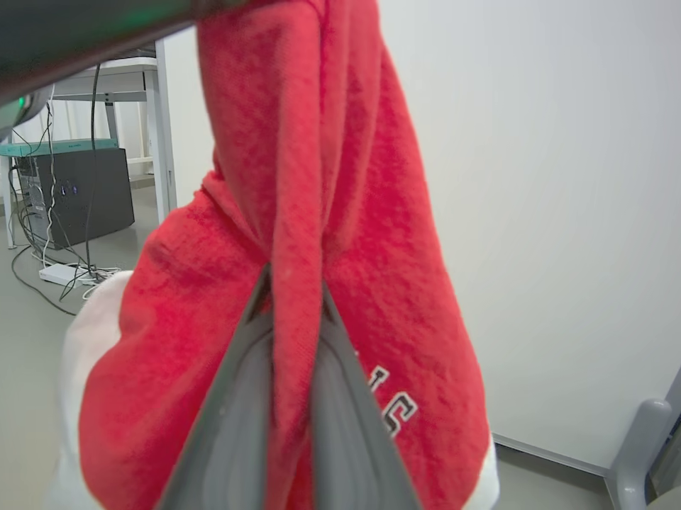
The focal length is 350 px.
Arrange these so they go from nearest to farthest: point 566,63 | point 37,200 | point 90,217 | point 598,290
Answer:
point 566,63
point 598,290
point 37,200
point 90,217

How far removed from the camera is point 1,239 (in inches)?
64.30

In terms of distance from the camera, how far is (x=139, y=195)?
264.0cm

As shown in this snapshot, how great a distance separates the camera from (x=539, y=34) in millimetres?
482

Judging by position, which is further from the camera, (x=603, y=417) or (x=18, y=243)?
(x=18, y=243)

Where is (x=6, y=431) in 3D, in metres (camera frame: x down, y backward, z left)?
(0.382, -0.635, 0.714)

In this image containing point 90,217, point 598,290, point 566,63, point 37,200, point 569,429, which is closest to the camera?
point 566,63

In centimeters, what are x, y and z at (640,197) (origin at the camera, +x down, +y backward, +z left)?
(-7.8, -50.6, -40.1)

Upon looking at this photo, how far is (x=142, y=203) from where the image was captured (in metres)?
2.474

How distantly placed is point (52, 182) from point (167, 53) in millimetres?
1292

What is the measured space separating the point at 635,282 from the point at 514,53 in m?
0.368

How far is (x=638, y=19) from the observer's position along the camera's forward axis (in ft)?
1.459

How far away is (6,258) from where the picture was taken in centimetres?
142.0

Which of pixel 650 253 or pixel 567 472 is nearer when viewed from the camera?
pixel 650 253

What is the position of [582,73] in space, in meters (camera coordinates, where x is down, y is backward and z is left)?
(-0.237, -0.482, -0.313)

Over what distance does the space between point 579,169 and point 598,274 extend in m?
0.159

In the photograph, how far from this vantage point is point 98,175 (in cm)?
174.2

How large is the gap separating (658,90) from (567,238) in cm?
21.1

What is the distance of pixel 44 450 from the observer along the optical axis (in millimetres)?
609

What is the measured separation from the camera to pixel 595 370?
59.8 cm

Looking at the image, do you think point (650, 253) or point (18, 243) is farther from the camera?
point (18, 243)

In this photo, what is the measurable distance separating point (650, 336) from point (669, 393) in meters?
0.104

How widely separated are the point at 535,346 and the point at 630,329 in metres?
0.130
